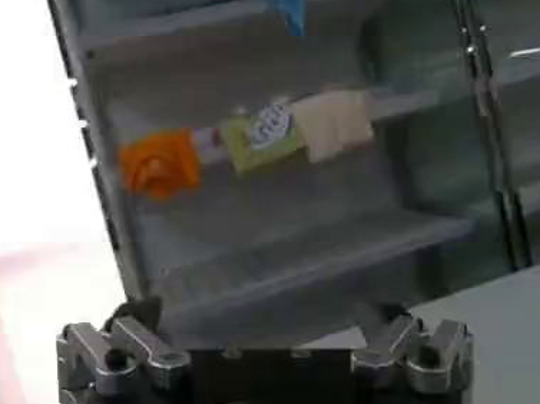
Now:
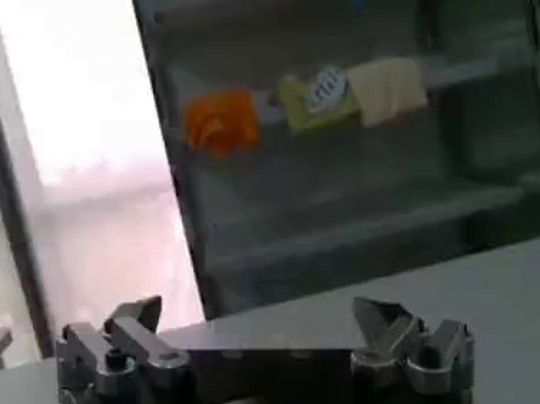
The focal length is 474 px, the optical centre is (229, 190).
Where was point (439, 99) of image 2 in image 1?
[384, 131]
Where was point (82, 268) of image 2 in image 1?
[19, 325]
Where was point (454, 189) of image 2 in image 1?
[406, 222]
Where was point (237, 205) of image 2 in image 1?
[185, 248]
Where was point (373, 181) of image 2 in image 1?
[325, 216]
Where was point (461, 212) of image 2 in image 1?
[415, 246]
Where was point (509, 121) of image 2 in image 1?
[454, 150]
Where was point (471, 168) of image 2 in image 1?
[422, 198]
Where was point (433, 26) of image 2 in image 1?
[374, 59]
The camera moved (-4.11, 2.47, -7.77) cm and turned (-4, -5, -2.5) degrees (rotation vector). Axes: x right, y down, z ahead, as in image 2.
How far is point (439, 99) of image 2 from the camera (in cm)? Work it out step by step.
Match in image 1: (384, 131)
Lens distortion: small
Corrected for the turn = (384, 131) rotated by (4, 5, 2.5) degrees = (437, 103)
Disparity in y = 103 − 99 = 4 px, too small to triangulate
Estimated depth ≈ 160.0 cm
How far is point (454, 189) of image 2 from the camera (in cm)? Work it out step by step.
Match in image 1: (406, 222)
Lens distortion: small
Corrected for the turn = (406, 222) rotated by (4, 5, 2.5) degrees = (453, 198)
Disparity in y = 198 − 189 = 9 px, too small to triangulate
Estimated depth ≈ 142.9 cm
